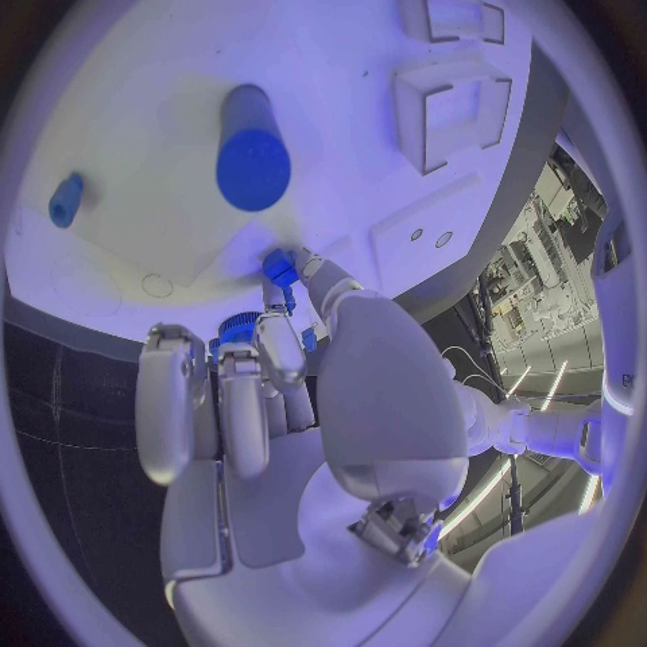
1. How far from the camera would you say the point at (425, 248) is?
0.165 metres
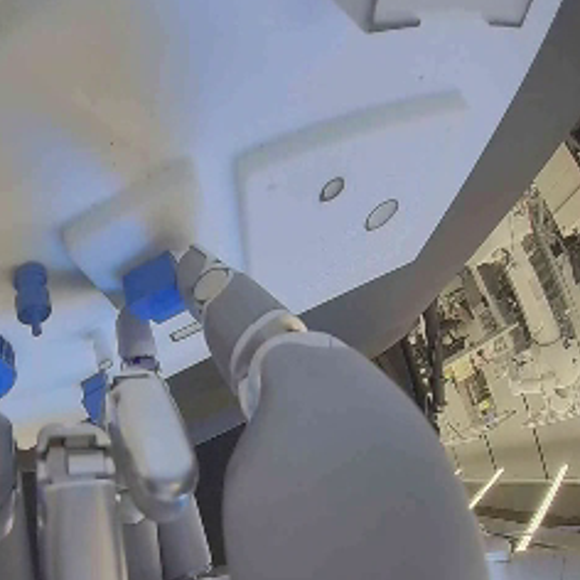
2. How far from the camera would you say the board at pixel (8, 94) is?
0.059 metres
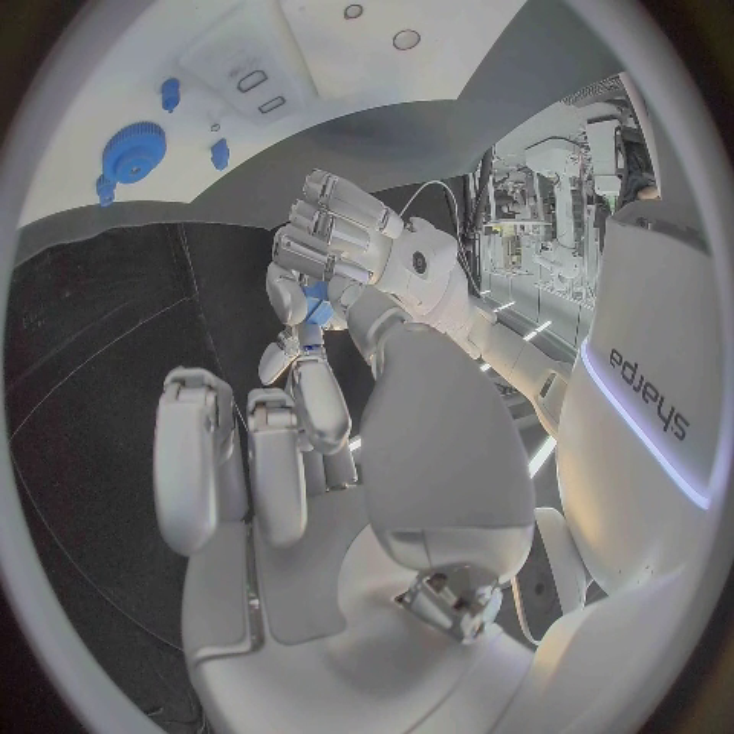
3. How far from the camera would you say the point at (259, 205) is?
0.376 metres
